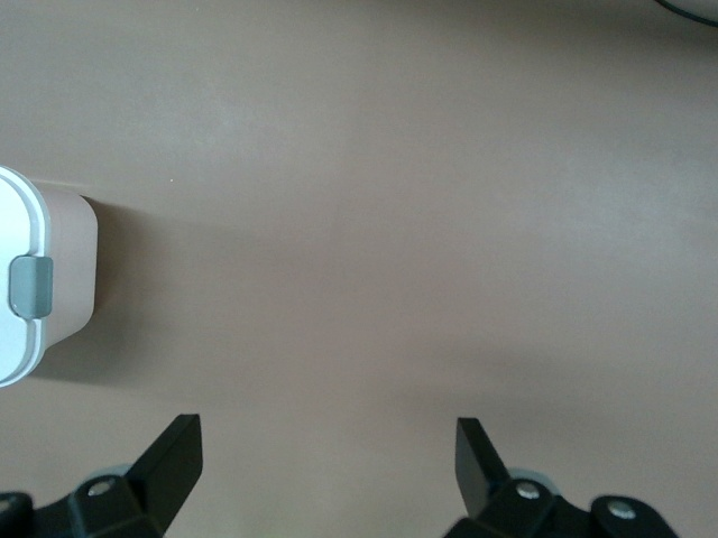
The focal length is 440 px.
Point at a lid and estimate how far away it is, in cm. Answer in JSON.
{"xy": [26, 269], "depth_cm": 42.6}
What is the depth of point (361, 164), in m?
0.577
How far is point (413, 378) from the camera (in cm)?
61.0
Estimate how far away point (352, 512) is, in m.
0.633
